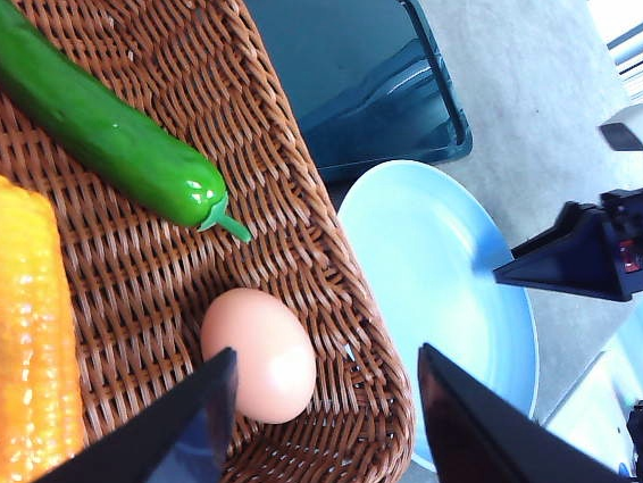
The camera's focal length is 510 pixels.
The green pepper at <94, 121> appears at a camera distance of 20.9 cm.
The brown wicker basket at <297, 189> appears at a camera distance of 23.9 cm.
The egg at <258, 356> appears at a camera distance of 21.0 cm.
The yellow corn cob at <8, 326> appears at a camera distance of 15.1 cm.
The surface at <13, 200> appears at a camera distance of 16.3 cm.
